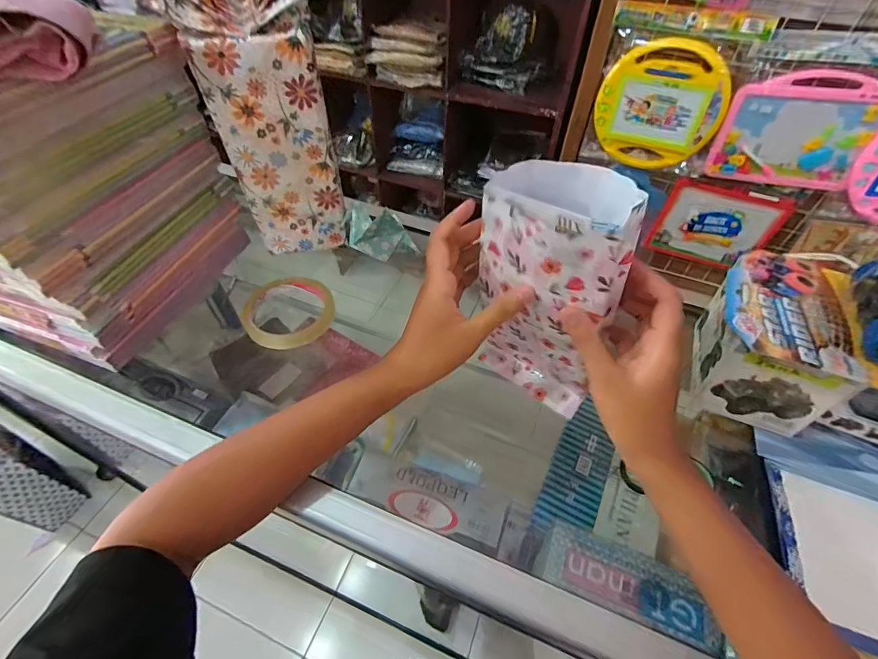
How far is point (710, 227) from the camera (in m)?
1.14
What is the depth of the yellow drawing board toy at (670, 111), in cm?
100.1
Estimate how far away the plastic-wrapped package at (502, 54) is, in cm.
116.6
